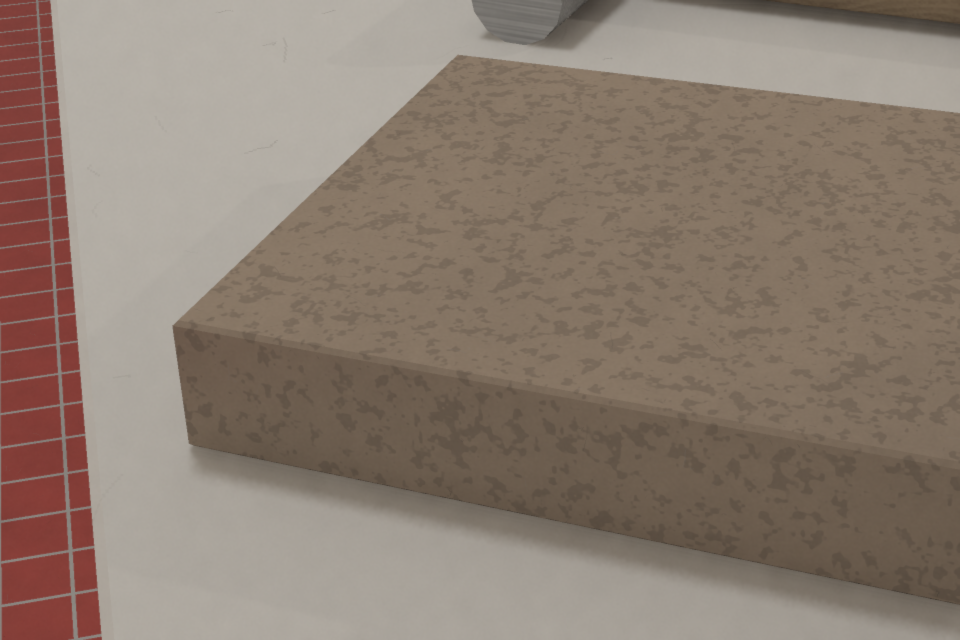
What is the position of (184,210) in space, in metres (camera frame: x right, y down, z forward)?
(-0.066, -0.024, 0.388)

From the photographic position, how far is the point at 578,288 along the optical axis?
11.78 inches

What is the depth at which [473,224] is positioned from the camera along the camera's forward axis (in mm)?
321

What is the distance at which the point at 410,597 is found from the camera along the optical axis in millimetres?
269

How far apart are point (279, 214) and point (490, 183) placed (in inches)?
2.66

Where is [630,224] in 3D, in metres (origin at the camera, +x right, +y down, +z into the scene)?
(0.028, -0.018, 0.319)

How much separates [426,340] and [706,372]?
0.05m

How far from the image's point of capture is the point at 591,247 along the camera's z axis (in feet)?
1.02

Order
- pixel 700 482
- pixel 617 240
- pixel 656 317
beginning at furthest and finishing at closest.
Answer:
1. pixel 617 240
2. pixel 656 317
3. pixel 700 482

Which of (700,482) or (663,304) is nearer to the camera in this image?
(700,482)

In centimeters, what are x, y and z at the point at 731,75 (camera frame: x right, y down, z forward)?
(6.4, -6.3, 44.6)

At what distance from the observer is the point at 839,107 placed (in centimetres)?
36.2

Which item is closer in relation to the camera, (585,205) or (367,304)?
(367,304)

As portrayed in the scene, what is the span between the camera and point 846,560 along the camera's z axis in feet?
0.87

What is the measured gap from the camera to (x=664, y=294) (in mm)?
296

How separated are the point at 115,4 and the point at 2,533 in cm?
91.4

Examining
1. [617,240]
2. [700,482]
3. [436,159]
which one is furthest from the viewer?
[436,159]

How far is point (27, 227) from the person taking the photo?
179.8cm

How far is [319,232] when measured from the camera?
0.32 metres

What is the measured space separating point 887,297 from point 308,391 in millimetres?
99

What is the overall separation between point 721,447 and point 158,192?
0.18 m

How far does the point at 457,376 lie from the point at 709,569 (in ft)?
0.16

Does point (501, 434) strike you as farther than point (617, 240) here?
No
